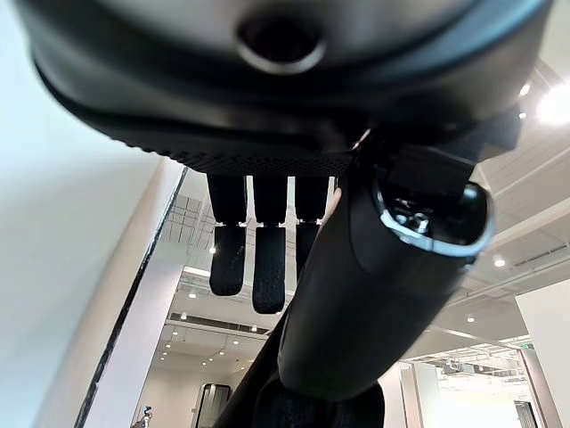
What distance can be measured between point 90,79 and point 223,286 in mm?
105

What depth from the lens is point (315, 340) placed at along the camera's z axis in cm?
6.6

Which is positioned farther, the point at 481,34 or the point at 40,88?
the point at 40,88

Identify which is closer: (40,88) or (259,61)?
(259,61)

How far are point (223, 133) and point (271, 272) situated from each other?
0.343 feet

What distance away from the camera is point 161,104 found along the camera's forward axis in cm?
5.4

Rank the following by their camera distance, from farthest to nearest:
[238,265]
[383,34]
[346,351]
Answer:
1. [238,265]
2. [346,351]
3. [383,34]

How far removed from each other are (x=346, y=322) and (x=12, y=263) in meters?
0.206

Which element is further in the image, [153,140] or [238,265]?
[238,265]

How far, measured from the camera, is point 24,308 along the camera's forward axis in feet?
0.551

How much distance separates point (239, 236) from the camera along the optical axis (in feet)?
0.481

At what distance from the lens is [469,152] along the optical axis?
2.25 inches

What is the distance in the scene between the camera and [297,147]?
6.3 centimetres

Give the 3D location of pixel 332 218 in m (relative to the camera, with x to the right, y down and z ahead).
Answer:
(0.008, -0.002, 0.065)

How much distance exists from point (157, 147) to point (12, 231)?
16.3cm

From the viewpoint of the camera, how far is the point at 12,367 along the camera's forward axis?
0.162 metres

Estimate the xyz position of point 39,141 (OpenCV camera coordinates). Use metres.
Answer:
(-0.160, -0.051, 0.166)

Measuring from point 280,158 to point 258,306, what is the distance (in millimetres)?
99

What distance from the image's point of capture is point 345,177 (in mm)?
64

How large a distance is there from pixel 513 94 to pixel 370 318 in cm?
5.5

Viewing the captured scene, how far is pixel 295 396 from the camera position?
0.079 metres

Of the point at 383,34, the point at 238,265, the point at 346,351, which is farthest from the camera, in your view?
the point at 238,265

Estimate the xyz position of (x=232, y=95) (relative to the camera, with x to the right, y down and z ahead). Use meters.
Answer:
(-0.013, -0.025, 0.053)
